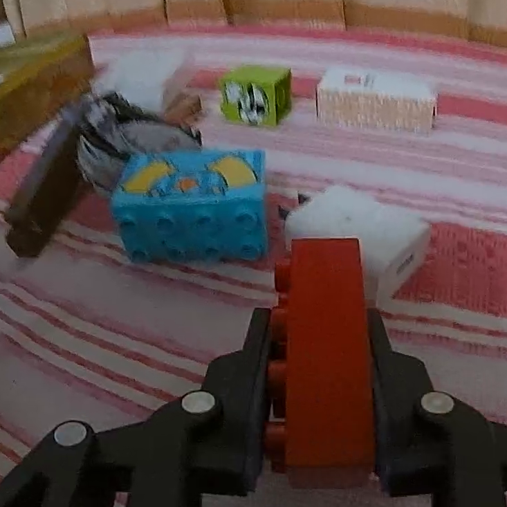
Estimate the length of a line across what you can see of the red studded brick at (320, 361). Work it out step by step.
Physical size ~ 2.4 cm
Opposite edges: (267, 363), (372, 361)
Apparent size = sqrt((372 - 267)**2 + (363 - 361)**2) = 105 px
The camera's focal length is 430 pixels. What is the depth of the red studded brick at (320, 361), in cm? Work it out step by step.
Depth = focal length * physical size / apparent size = 430 * 2.4 / 105 = 9.8 cm
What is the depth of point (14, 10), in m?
0.54
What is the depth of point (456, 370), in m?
0.13
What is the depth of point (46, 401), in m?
0.12
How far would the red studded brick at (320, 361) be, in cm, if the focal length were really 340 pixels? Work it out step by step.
Depth = focal length * physical size / apparent size = 340 * 2.4 / 105 = 7.8 cm
